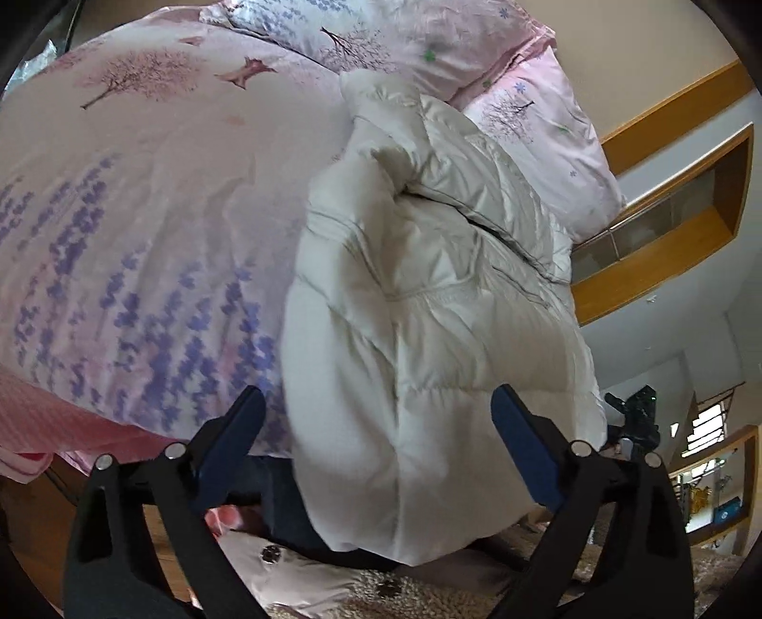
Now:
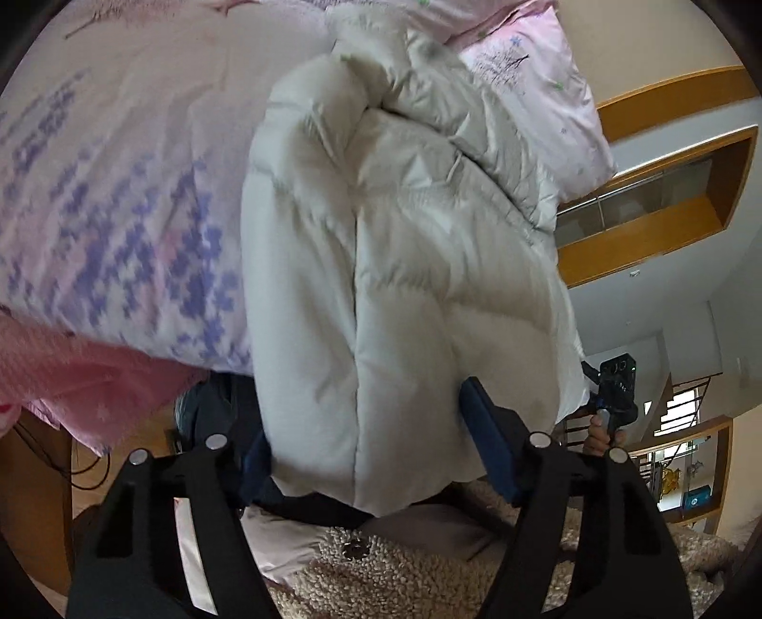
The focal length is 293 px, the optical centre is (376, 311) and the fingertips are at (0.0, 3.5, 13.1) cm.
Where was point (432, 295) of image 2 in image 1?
[460, 390]
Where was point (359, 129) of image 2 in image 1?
[391, 230]
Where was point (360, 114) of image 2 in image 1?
[392, 213]
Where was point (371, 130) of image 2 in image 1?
[402, 229]
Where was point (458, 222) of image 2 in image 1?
[481, 314]
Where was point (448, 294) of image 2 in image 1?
[474, 385]
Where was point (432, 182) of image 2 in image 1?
[457, 278]
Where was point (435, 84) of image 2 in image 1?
[453, 162]
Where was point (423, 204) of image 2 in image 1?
[449, 300]
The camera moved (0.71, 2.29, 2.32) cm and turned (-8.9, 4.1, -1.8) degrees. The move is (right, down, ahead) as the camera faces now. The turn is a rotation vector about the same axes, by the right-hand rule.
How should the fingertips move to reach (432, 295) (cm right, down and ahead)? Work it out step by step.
Match in image 1: (460, 390)
Lens distortion: too large to triangulate
Depth by eye ≈ 11.1 cm
Right of the camera = (x - centre x) × depth / focal length = (432 - 376) × 11.1 / 293 = 2.1 cm
Down from the camera = (y - centre y) × depth / focal length = (295 - 311) × 11.1 / 293 = -0.6 cm
From the fingertips = (right, down, depth) - fingertips = (2.1, -0.6, 11.1) - (0.0, 3.5, 13.1) = (2.1, -4.1, -2.0) cm
Between the fingers? no
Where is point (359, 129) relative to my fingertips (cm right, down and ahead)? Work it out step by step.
Match in image 1: (391, 230)
Lens distortion: too large to triangulate
Depth by eye ≈ 11.6 cm
Right of the camera ≈ -0.8 cm
Down from the camera ≈ -8.4 cm
From the fingertips = (right, down, depth) - fingertips = (-0.8, -8.4, 11.6) - (0.0, 3.5, 13.1) = (-0.8, -11.9, -1.5) cm
Between the fingers? no
